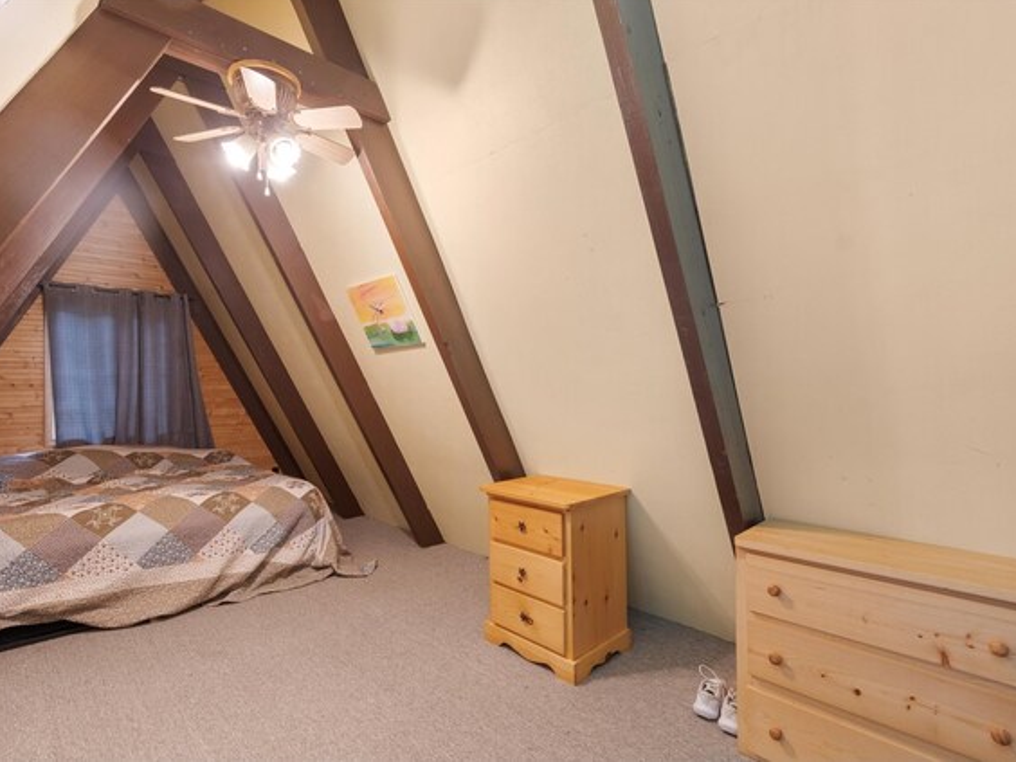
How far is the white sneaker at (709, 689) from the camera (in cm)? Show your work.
Edge pixels: (713, 669), (705, 720)
Actual span parallel to the image plane ≈ 16.7 cm
Span in the image = √((713 − 705)² + (720 − 669)²) = 52 px
Focal length ≈ 540 px
Distance = focal length × actual span ÷ span in the image = 540 × 16.7 ÷ 52 = 173.4 cm
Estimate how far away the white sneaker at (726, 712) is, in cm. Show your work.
Edge pixels: (729, 688), (732, 736)
Actual span parallel to the image plane ≈ 15.0 cm
Span in the image = √((732 − 729)² + (736 − 688)²) = 48 px
Distance = focal length × actual span ÷ span in the image = 540 × 15.0 ÷ 48 = 168.8 cm
